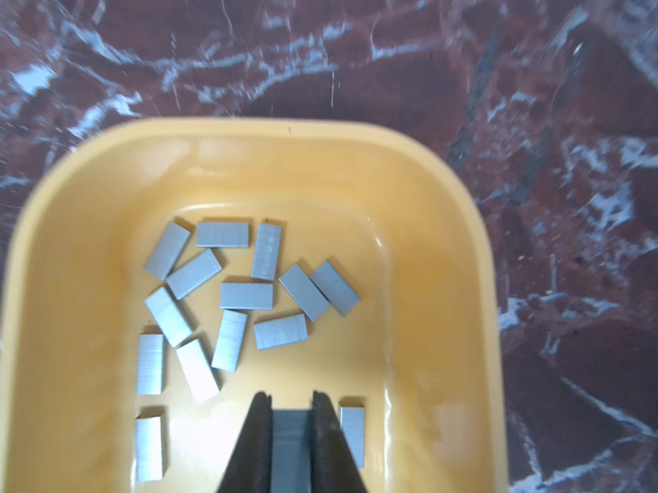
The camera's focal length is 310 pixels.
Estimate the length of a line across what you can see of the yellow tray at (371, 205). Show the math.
Real span ≈ 16.5 cm
Edges: (2, 311), (495, 311)
Apparent span = 495 - 2 = 493 px
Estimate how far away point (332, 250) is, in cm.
17.1
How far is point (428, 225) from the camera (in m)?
0.135
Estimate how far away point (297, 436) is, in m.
0.079
